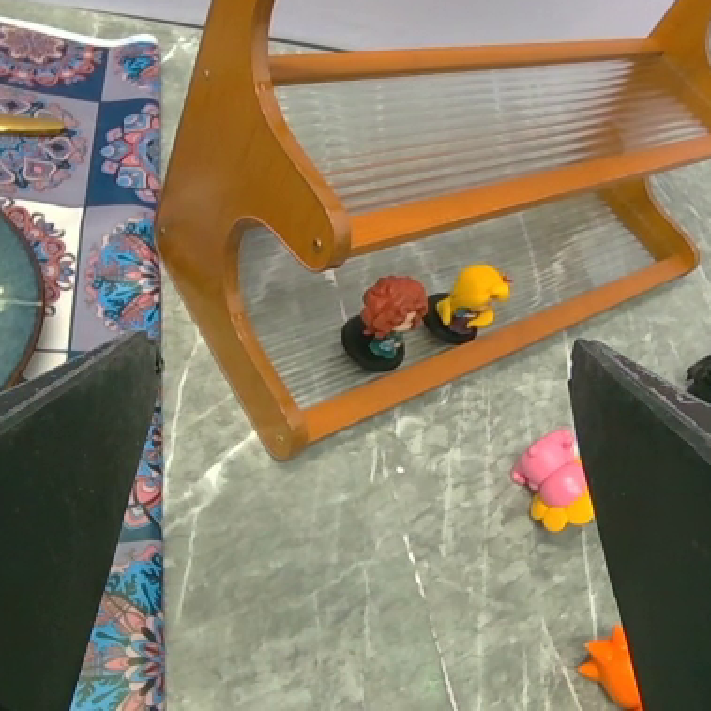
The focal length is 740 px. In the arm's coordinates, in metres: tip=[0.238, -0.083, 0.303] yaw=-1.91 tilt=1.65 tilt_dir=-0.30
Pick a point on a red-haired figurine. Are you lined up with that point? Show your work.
Red-haired figurine: at (396, 299)
Where the gripper would land if lowered vertically: (135, 699)
Error right in the image ≈ 0.096 m
Error up in the image ≈ 0.223 m
Image right, in the arm's axes = (cos(yaw), sin(yaw)) = (cos(-1.91), sin(-1.91)) = (-0.333, -0.943)
Image up, in the arm's axes = (-sin(yaw), cos(yaw)) = (0.943, -0.333)
Move = error right · image right + error up · image up = 0.096 · (-0.333, -0.943) + 0.223 · (0.943, -0.333) = (0.178, -0.165) m
New position = tip + move = (0.238, -0.083) + (0.178, -0.165) = (0.416, -0.248) m
Distance to move = √(0.178² + (-0.165)²) = 0.243 m
Lined up (within 0.02 m)? 0.243 ≥ 0.02, so no
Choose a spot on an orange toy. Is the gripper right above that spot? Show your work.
Orange toy: at (608, 665)
Where the gripper would land if lowered vertically: (135, 699)
Error right in the image ≈ 0.259 m
Error up in the image ≈ 0.042 m
Image right, in the arm's axes = (cos(yaw), sin(yaw)) = (cos(-1.91), sin(-1.91)) = (-0.333, -0.943)
Image up, in the arm's axes = (-sin(yaw), cos(yaw)) = (0.943, -0.333)
Move = error right · image right + error up · image up = 0.259 · (-0.333, -0.943) + 0.042 · (0.943, -0.333) = (-0.047, -0.258) m
New position = tip + move = (0.238, -0.083) + (-0.047, -0.258) = (0.191, -0.341) m
Distance to move = √((-0.047)² + (-0.258)²) = 0.262 m
Lined up (within 0.02 m)? 0.262 ≥ 0.02, so no
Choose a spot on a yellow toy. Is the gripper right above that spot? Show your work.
Yellow toy: at (454, 317)
Where the gripper would land if lowered vertically: (135, 699)
Error right in the image ≈ 0.157 m
Error up in the image ≈ 0.255 m
Image right, in the arm's axes = (cos(yaw), sin(yaw)) = (cos(-1.91), sin(-1.91)) = (-0.333, -0.943)
Image up, in the arm's axes = (-sin(yaw), cos(yaw)) = (0.943, -0.333)
Move = error right · image right + error up · image up = 0.157 · (-0.333, -0.943) + 0.255 · (0.943, -0.333) = (0.188, -0.233) m
New position = tip + move = (0.238, -0.083) + (0.188, -0.233) = (0.426, -0.316) m
Distance to move = √(0.188² + (-0.233)²) = 0.299 m
Lined up (within 0.02 m)? 0.299 ≥ 0.02, so no
